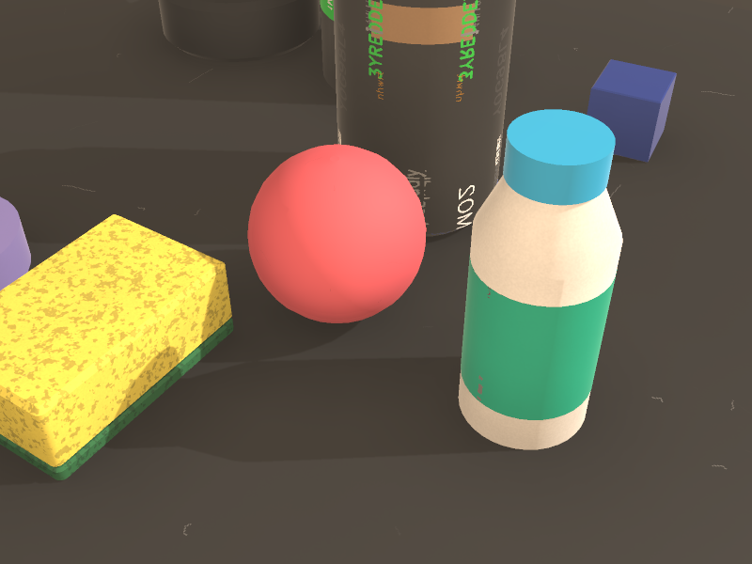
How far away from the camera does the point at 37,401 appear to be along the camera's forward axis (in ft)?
0.928

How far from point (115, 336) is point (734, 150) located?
31.3cm

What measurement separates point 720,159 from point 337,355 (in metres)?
0.226

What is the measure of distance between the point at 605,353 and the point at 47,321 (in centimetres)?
20.0

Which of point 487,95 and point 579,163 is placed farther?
point 487,95

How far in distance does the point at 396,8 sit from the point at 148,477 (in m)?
0.183

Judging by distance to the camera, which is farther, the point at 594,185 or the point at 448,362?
the point at 448,362

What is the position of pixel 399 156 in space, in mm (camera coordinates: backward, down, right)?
(-370, -50, 9)

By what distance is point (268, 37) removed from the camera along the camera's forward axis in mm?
519

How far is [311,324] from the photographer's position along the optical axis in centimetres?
35.9

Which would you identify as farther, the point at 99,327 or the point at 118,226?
the point at 118,226

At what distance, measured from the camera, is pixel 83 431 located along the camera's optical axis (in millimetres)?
300

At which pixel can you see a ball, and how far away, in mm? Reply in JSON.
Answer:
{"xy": [336, 233], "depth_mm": 315}

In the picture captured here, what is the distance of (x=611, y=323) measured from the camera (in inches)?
14.16

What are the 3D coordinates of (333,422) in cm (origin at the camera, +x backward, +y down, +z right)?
(-32.1, 4.9, -1.5)

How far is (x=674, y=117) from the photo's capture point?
48.0cm

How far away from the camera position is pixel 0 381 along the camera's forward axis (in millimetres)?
289

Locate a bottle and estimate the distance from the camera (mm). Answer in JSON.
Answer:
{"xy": [540, 282], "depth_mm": 265}

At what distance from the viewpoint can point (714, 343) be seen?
0.351 meters
